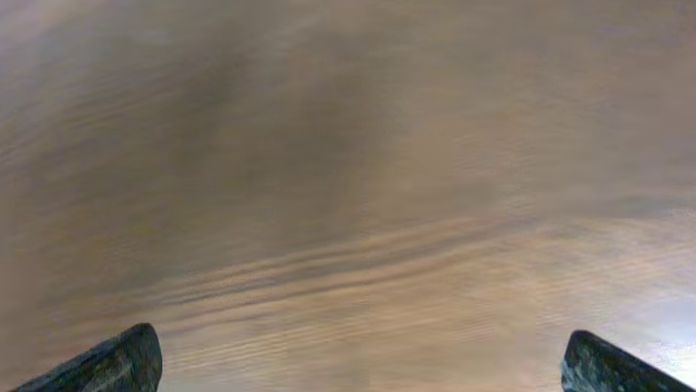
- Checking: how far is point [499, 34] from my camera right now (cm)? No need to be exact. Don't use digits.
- twenty-five centimetres
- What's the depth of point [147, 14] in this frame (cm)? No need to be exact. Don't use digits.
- thirty-four centimetres
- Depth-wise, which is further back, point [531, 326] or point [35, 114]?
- point [35, 114]
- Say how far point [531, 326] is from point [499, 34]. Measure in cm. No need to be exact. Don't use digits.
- seventeen centimetres
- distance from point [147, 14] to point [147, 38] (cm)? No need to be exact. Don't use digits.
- two centimetres
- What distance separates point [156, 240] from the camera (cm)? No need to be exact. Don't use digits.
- thirty-one centimetres
